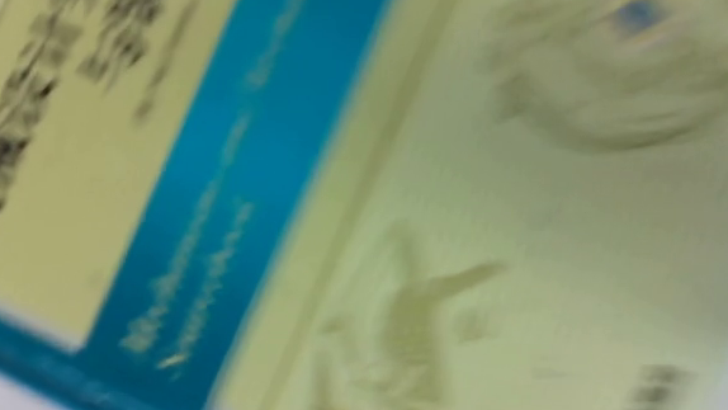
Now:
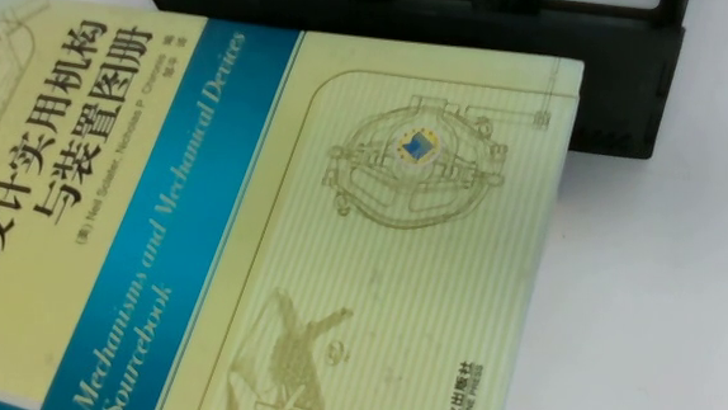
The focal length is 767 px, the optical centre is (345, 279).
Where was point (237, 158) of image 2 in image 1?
[357, 14]
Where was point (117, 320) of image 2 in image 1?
[184, 238]
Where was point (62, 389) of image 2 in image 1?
[109, 324]
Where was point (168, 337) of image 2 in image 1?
[244, 272]
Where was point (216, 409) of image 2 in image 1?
[301, 380]
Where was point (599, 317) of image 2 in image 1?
out of view
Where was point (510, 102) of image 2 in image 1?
out of view
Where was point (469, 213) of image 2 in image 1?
[708, 135]
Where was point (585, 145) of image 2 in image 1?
out of view
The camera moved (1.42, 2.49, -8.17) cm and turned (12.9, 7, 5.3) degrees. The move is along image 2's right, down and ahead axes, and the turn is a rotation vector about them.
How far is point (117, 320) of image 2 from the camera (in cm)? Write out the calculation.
In image 1: (184, 238)
Lens distortion: small
Without the rotation = (184, 238) rotated by (-12.9, -7, -5.3) degrees = (84, 434)
Disparity in y = 434 - 320 = 114 px
Pixels from centre = 434 - 279 = 155 px
Depth = (focal length × move down - pixels from centre × move ahead) / disparity = (767 × 2.49 - 155 × (-8.17)) / 114 = (1909.83 - (-1266.35)) / 114 = 3176.18 / 114 = 27.9 cm
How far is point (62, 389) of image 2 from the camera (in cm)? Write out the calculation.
In image 1: (109, 324)
Lens distortion: small
Without the rotation = (109, 324) rotated by (-12.9, -7, -5.3) degrees = (3, 538)
Disparity in y = 538 - 389 = 149 px
Pixels from centre = 538 - 279 = 259 px
Depth = (focal length × move down - pixels from centre × move ahead) / disparity = (767 × 2.49 - 259 × (-8.17)) / 149 = (1909.83 - (-2116.03)) / 149 = 4025.86 / 149 = 27.0 cm
